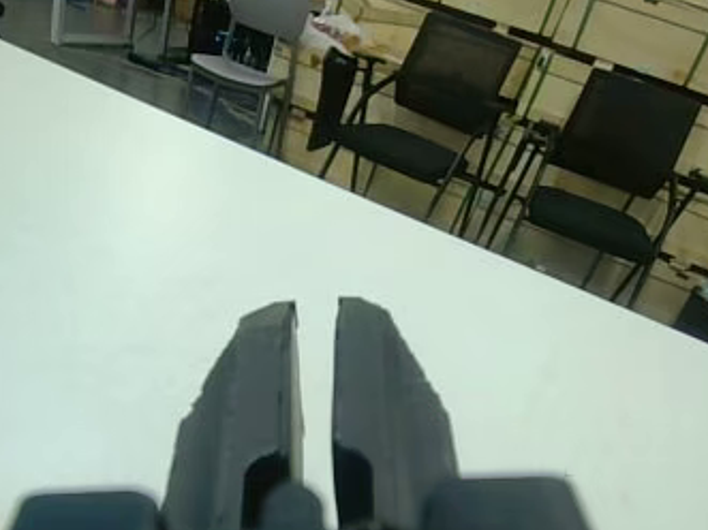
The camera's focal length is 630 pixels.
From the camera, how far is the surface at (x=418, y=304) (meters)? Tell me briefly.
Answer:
Somewhere near 0.51 metres.
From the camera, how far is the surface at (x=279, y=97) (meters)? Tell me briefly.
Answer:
Somewhere near 3.56 metres.
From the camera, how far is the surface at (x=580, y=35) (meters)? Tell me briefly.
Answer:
Somewhere near 3.21 metres.
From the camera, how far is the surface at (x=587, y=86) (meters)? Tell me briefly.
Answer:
Somewhere near 2.97 metres.
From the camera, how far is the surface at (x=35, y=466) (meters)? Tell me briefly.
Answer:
Somewhere near 0.25 metres.
